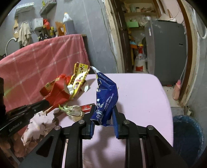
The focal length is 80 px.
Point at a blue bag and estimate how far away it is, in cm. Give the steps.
Pixel: (106, 95)
Endpoints: (96, 96), (118, 96)
Size in the image = 118 - 96 = 22 px
Real size ≈ 3.3 cm
Distance from the camera = focal length · real size / size in the image = 80 · 3.3 / 22 = 12.0 cm
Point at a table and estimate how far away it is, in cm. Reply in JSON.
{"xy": [142, 93], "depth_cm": 19.9}
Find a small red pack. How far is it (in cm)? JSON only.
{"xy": [86, 107], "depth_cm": 18.8}
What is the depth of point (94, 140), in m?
0.118
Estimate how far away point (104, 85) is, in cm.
14.1
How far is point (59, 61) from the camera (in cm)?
36.8
